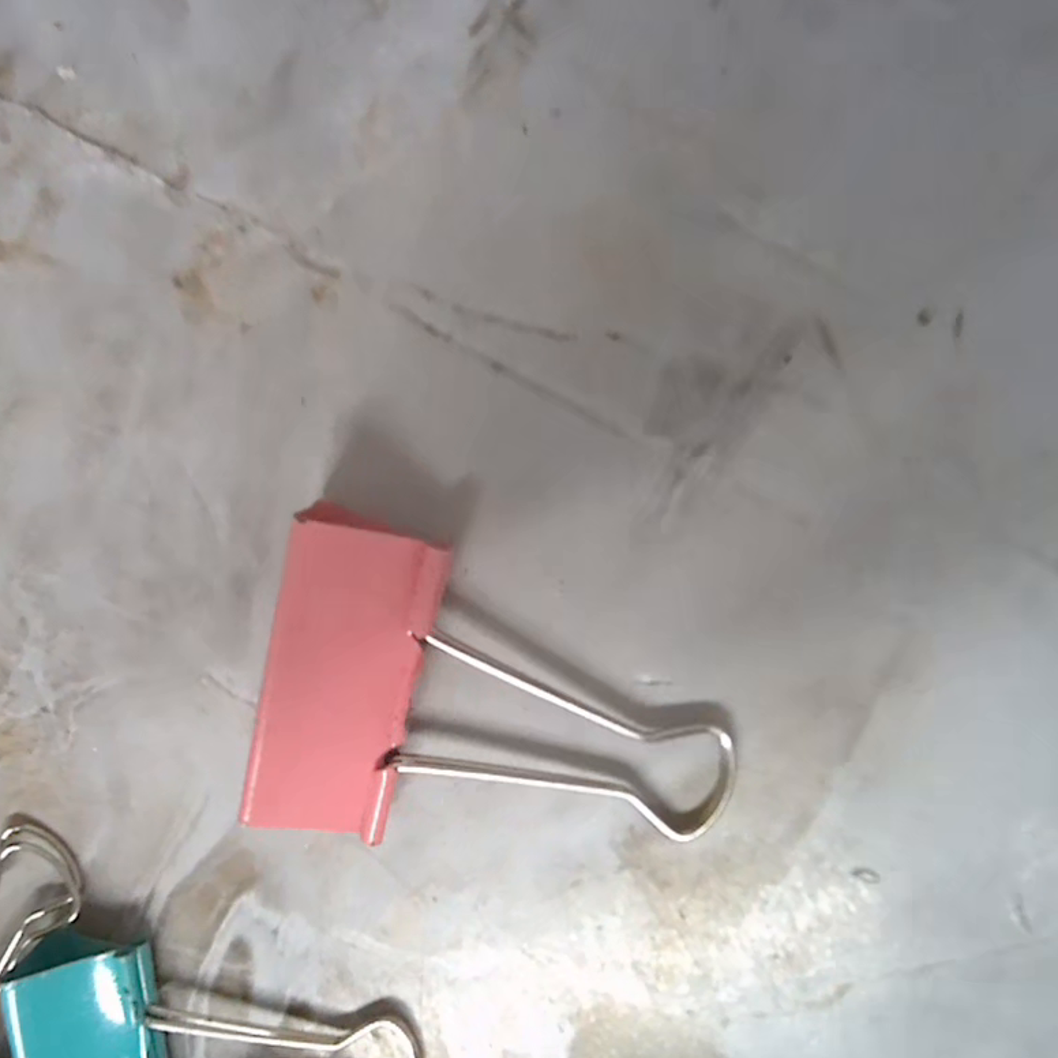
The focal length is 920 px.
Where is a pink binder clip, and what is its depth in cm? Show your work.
Pixel: (359, 604)
Edges: (268, 661), (730, 738)
Size in the image = sqrt((730 - 268)^2 + (738 - 661)^2) = 468 px
Physical size: about 7.7 cm
Depth = focal length * physical size / size in the image = 920 * 7.7 / 468 = 15.1 cm
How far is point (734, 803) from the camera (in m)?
0.154
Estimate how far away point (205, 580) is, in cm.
16.8
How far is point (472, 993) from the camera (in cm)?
17.3
